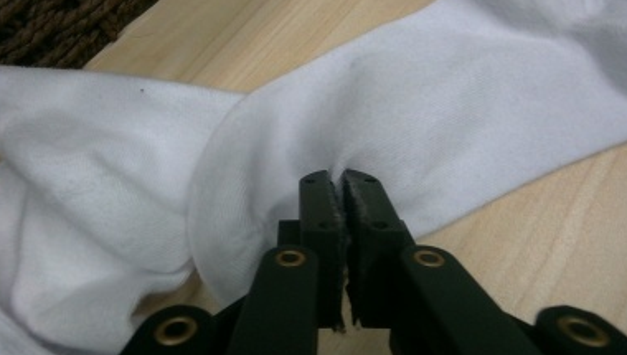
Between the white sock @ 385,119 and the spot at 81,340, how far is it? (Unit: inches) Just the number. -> 3.9
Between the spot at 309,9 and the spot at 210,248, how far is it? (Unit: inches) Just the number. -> 4.3
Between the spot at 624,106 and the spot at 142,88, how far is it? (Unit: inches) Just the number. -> 5.7
